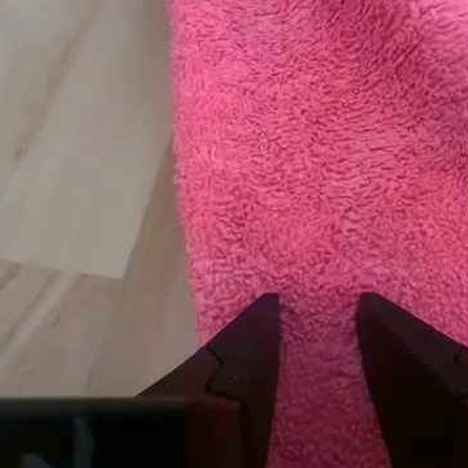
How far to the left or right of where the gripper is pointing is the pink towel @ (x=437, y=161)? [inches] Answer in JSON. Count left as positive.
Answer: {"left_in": -1.4}
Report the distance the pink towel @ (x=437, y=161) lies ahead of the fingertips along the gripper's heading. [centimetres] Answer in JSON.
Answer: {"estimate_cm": 3.5}
